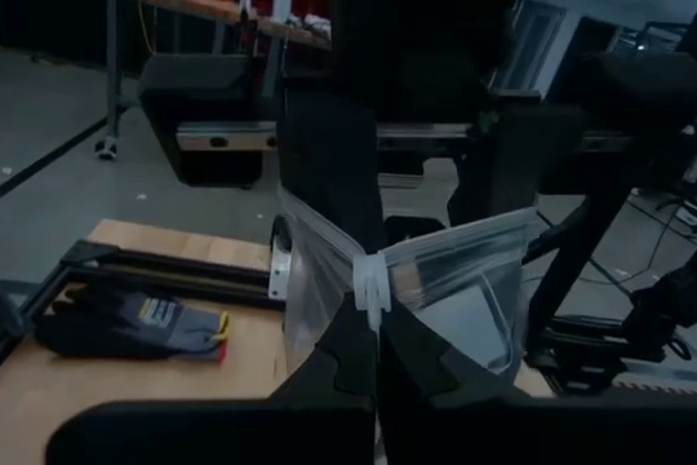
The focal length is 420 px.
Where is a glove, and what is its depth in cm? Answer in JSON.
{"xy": [116, 323], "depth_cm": 51.6}
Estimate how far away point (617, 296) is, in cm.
258.8
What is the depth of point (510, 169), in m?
0.14
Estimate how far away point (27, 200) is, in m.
2.08
